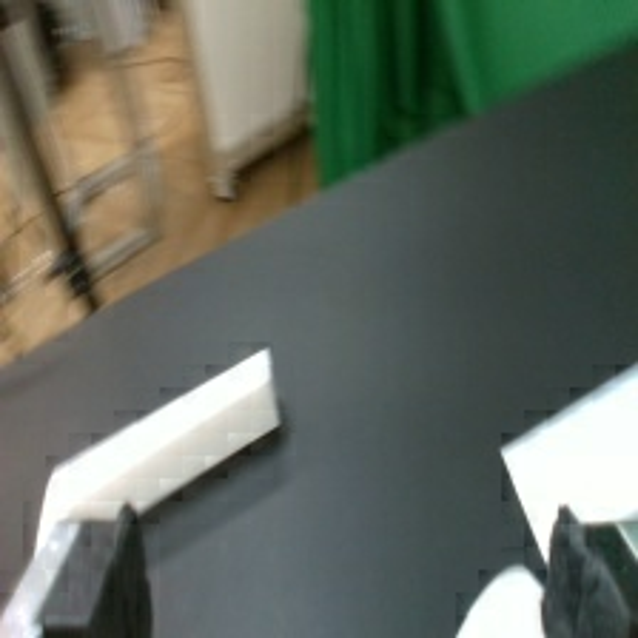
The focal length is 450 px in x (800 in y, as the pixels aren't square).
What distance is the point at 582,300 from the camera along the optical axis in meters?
0.35

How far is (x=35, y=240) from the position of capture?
2.21 metres

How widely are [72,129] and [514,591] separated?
3188mm

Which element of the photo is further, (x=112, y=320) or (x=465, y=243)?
(x=112, y=320)

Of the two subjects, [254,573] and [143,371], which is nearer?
[254,573]

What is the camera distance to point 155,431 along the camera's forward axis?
340mm

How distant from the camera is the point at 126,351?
44.1 cm

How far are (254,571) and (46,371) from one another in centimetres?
28.1

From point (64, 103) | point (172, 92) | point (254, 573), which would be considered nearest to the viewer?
point (254, 573)

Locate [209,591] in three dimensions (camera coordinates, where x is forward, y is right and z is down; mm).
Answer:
(310, -78, 107)

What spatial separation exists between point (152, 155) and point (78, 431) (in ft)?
7.00

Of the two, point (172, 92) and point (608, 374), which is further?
point (172, 92)

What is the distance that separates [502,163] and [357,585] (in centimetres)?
28.6

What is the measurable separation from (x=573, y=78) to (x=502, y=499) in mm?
325

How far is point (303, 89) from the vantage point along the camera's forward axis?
2.06 metres

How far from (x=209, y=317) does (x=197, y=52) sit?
5.210 ft

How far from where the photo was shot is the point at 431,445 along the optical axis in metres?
0.32

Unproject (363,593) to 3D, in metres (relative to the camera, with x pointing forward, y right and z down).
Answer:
(0.286, 0.025, 0.100)

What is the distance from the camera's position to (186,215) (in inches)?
80.49

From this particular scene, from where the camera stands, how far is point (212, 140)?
6.522ft

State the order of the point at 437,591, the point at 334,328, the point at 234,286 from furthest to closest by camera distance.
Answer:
1. the point at 234,286
2. the point at 334,328
3. the point at 437,591

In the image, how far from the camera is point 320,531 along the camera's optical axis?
1.021ft

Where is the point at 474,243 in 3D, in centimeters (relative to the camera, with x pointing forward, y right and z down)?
(40.5, 13.5, -3.6)
